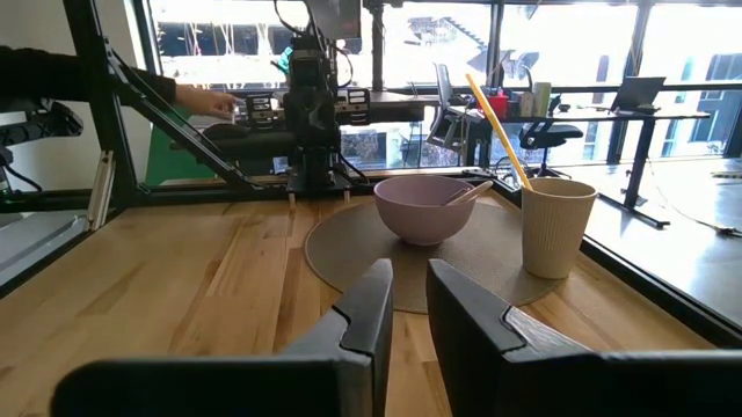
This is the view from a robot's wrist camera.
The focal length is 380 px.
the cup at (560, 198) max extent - 0.123 m
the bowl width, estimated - 0.126 m
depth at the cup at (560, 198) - 0.413 m
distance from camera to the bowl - 0.485 m
